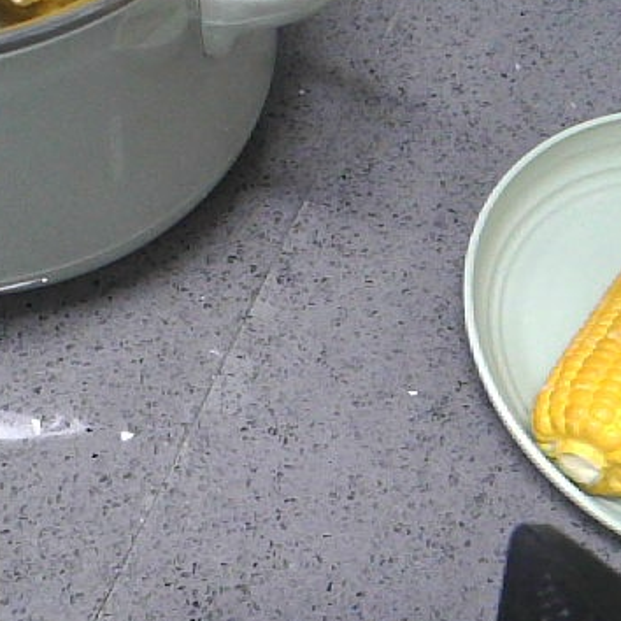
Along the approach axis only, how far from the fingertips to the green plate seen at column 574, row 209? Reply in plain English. Measured along the approach axis, the fingertips are short of the green plate seen at column 574, row 209 by 258mm.
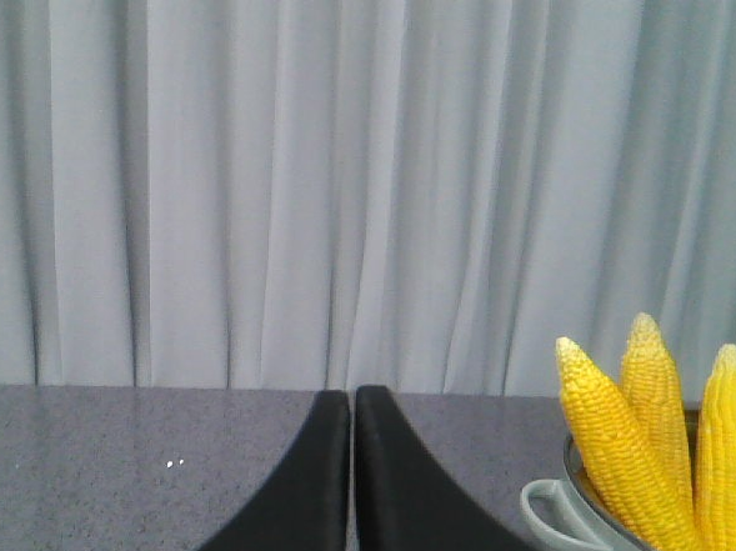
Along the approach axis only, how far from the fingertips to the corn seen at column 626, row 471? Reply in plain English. Measured along the approach axis, the fingertips are short of the corn seen at column 626, row 471 by 220mm.
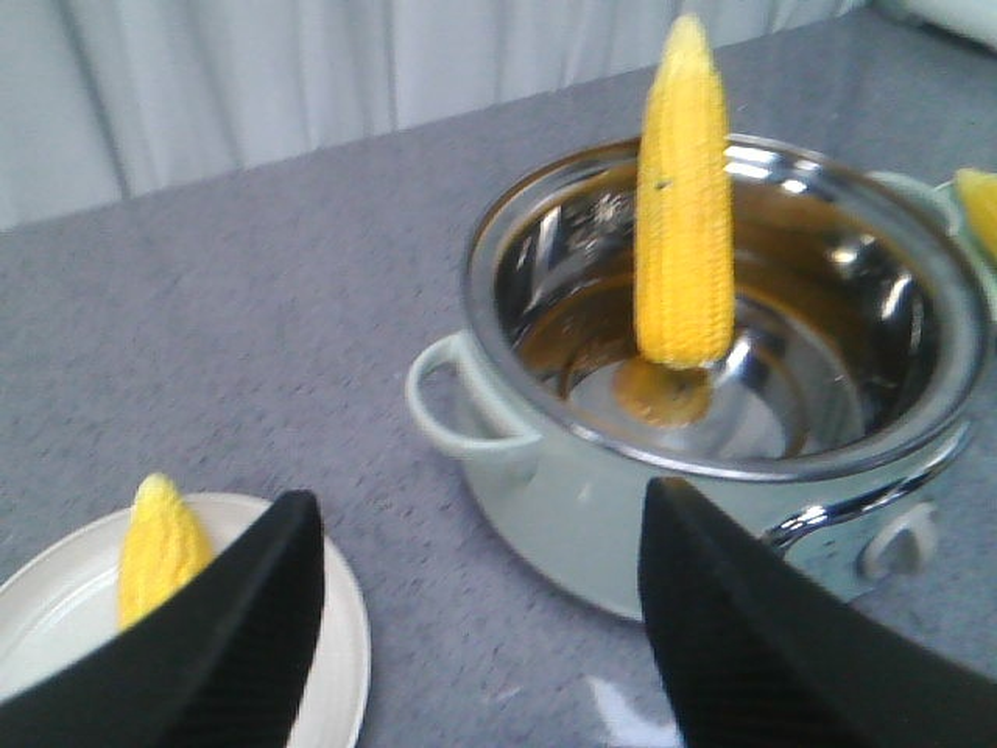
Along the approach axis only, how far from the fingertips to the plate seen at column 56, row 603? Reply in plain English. Measured along the approach axis, the fingertips are short of the plate seen at column 56, row 603 by 212mm.
